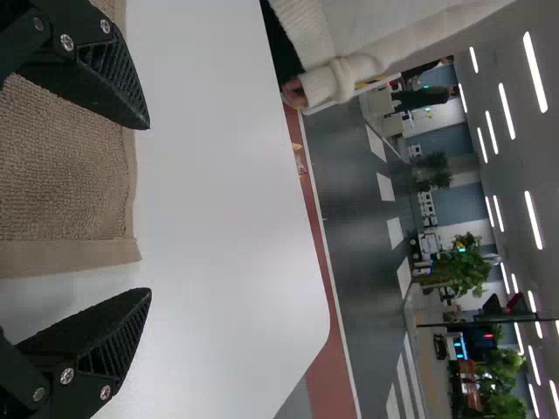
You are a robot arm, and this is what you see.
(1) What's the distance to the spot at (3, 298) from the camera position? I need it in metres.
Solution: Approx. 0.149 metres.
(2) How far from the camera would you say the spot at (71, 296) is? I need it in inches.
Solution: Approx. 6.9 inches.
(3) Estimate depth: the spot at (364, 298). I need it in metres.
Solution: Approx. 3.905 metres.
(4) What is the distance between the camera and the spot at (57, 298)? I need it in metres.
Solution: Approx. 0.168 metres.
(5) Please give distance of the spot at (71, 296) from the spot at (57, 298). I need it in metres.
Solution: Approx. 0.007 metres.
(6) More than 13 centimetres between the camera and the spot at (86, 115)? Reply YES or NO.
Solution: YES.
